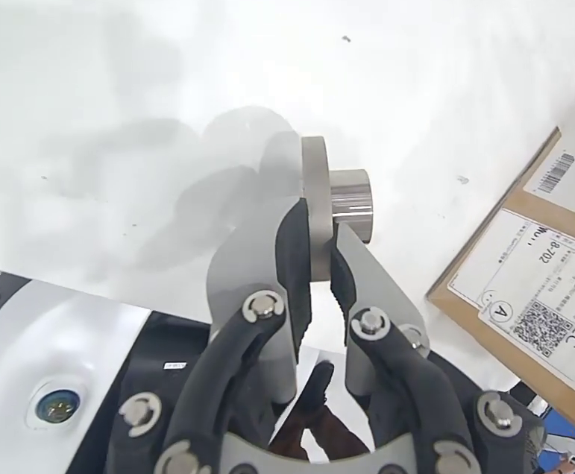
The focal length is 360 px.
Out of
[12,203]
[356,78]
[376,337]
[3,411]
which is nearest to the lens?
[376,337]

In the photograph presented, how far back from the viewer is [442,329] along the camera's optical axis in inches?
12.58

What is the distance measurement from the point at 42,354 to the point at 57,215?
1.425ft

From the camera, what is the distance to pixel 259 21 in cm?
12.6

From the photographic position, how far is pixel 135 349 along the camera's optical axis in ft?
1.73

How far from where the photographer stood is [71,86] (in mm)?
112

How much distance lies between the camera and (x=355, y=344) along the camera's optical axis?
0.09m

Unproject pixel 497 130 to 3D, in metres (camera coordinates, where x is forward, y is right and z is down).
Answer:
(0.219, 0.138, -0.070)

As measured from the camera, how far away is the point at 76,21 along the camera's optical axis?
0.344 feet

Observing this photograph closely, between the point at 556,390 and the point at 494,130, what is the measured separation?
6.61 inches

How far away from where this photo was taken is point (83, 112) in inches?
4.61

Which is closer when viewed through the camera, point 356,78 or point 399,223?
point 356,78

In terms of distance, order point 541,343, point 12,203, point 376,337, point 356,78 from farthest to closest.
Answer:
1. point 541,343
2. point 356,78
3. point 12,203
4. point 376,337

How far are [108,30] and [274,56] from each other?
56 mm

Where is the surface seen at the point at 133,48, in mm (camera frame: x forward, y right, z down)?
(114, -49, -60)

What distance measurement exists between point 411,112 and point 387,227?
69 millimetres

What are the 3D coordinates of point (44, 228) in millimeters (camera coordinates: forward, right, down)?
(128, -84, -3)

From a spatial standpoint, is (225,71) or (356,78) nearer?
(225,71)

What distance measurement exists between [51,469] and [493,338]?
0.64 metres

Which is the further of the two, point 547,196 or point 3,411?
point 3,411

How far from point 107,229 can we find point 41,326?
422 millimetres

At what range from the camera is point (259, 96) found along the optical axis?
14.0 cm

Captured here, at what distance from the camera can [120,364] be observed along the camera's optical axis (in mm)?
517
